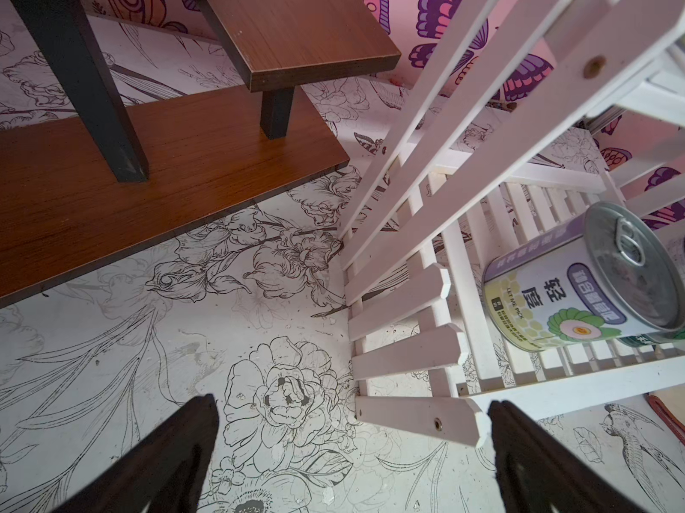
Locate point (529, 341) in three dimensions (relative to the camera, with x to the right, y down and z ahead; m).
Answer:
(0.133, 0.056, 0.199)

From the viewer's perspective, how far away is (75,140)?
29.3cm

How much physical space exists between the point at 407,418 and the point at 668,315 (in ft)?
0.52

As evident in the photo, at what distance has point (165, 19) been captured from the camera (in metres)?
0.41

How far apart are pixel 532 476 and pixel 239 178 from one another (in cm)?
33.3

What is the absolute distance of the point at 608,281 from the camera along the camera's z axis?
0.472ft

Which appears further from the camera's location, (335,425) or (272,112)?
(272,112)

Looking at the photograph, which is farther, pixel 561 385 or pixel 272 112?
pixel 272 112

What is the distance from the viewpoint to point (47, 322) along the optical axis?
24.7cm

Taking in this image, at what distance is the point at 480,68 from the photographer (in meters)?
0.14

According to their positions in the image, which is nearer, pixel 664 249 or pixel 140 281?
pixel 664 249

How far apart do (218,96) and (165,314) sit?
254 millimetres

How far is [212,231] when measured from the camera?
314 millimetres

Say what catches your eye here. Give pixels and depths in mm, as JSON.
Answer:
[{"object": "pale can", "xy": [578, 284], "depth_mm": 156}]

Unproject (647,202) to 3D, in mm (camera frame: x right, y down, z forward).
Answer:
(320, -53, 286)

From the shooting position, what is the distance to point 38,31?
0.17m

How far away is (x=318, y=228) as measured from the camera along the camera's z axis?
0.35 meters

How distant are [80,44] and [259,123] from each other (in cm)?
19.6
